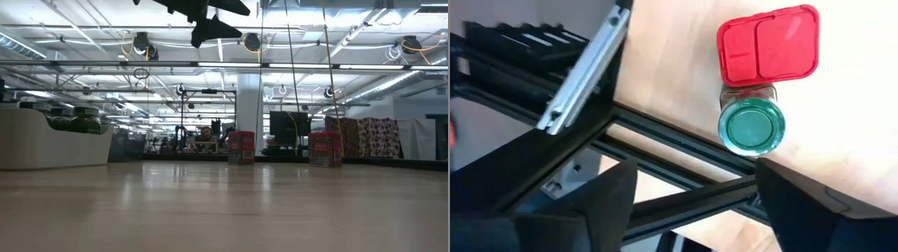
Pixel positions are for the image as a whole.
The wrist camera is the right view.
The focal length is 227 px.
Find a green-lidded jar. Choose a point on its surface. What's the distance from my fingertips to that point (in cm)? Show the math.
Where the fingertips would meet: pixel (696, 164), depth ≈ 10.9 cm
Green-lidded jar: pixel (751, 127), depth ≈ 15.1 cm
Ahead = object depth - fingertip depth = 15.1 - 10.9 = 4.2 cm
Right of the fingertips ≈ 4.1 cm
Down from the fingertips ≈ -1.8 cm
Total distance = √(ahead² + right² + down²) = √(4.2² + 4.1² + (-1.8)²) = 6.1 cm
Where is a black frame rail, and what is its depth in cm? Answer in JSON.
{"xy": [659, 136], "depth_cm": 27.7}
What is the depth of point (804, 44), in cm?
14.6
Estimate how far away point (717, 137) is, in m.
0.276
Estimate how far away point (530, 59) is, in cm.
30.1
